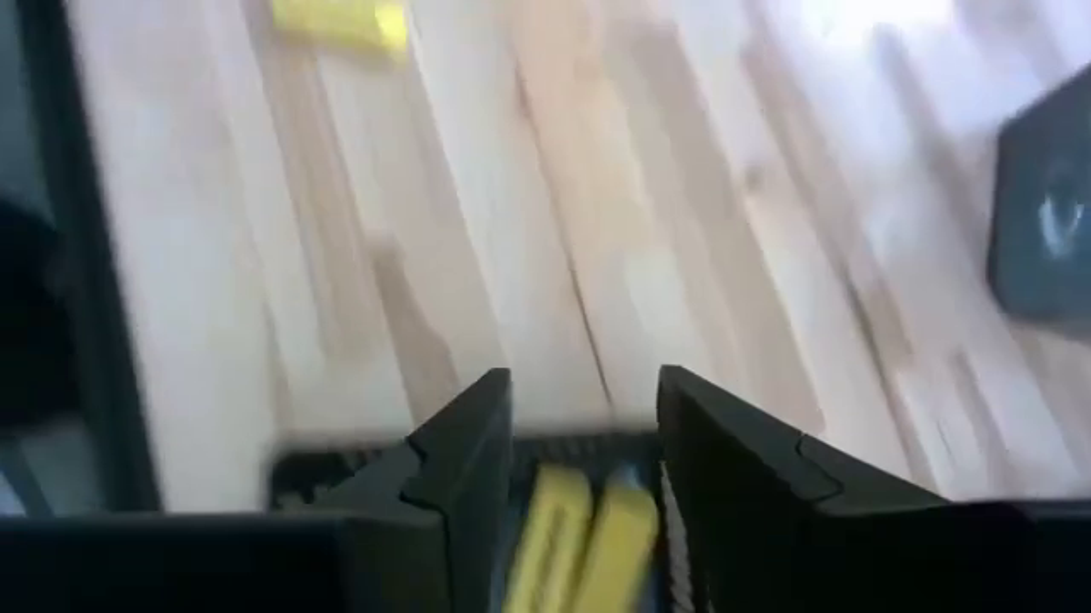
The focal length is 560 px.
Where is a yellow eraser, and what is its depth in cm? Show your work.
Location: (554, 533)
Opposite edges: (522, 537), (582, 551)
Apparent span = √((582 - 522)² + (551 - 537)²) = 62 px
Actual span ≈ 2.5 cm
Distance = focal length · actual span / apparent span = 560 · 2.5 / 62 = 22.6 cm
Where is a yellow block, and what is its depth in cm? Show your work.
Location: (626, 521)
Opposite edges: (588, 545), (650, 563)
Apparent span = √((650 - 588)² + (563 - 545)²) = 65 px
Actual span ≈ 2.6 cm
Distance = focal length · actual span / apparent span = 560 · 2.6 / 65 = 22.4 cm
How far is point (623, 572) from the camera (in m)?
0.22
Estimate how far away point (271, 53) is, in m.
0.25
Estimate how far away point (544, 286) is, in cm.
25.2
